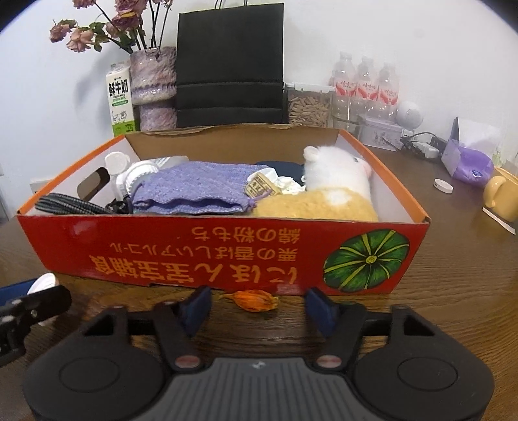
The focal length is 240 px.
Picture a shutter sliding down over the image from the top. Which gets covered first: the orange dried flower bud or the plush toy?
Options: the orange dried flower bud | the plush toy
the plush toy
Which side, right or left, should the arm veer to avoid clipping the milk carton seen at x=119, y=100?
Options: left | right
right
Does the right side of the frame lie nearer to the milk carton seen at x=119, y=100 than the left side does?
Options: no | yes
no
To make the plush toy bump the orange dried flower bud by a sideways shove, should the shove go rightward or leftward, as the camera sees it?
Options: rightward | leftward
leftward
